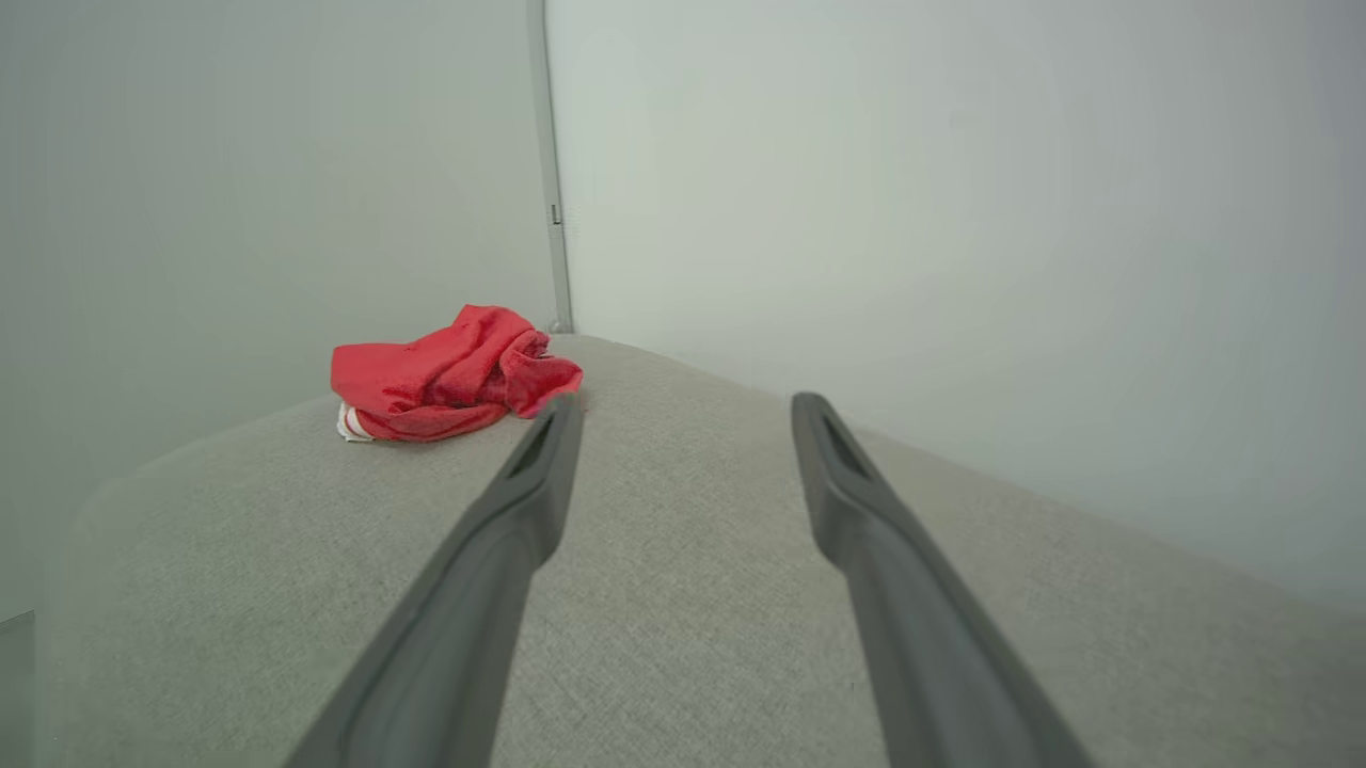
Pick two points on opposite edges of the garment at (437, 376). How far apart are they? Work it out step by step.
Real size ≈ 16.4 cm
Edge pixels: (342, 399), (546, 350)
Size in the image = √((546 - 342)² + (399 - 350)²) = 210 px
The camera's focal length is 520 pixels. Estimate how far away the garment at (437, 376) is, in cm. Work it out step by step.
Distance from the camera = focal length · real size / size in the image = 520 · 16.4 / 210 = 40.6 cm
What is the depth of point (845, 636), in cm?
24.7
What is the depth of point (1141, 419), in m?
0.46
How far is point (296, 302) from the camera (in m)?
0.71
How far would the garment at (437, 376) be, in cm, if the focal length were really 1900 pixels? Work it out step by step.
Distance from the camera = focal length · real size / size in the image = 1900 · 16.4 / 210 = 148.4 cm
